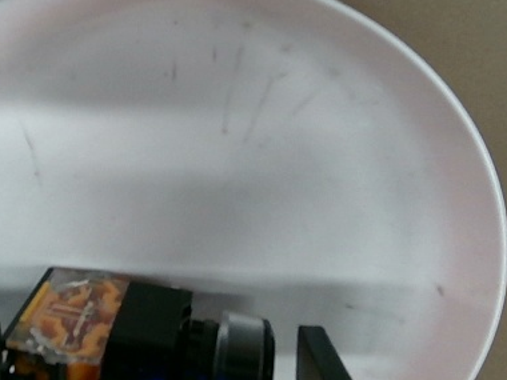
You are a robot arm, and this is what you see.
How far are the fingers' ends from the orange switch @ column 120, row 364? roughly 0.040 metres
